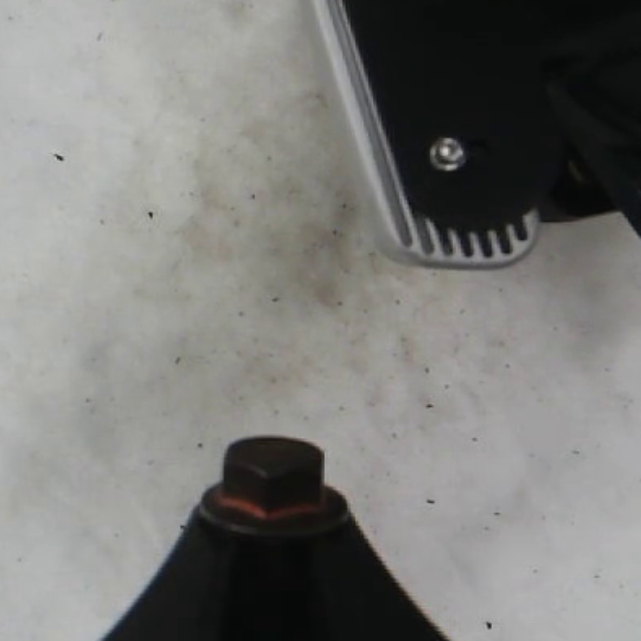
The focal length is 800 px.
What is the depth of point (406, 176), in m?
0.12
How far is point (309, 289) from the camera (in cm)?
25.2
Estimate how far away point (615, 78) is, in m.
0.15
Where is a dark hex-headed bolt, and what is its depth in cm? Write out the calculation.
Location: (271, 474)
Edge pixels: (223, 477), (322, 477)
Size in pixels = 322 − 223 = 99 px
True size ≈ 1.3 cm
Depth = focal length × true size ÷ size in pixels = 800 × 1.3 ÷ 99 = 10.5 cm
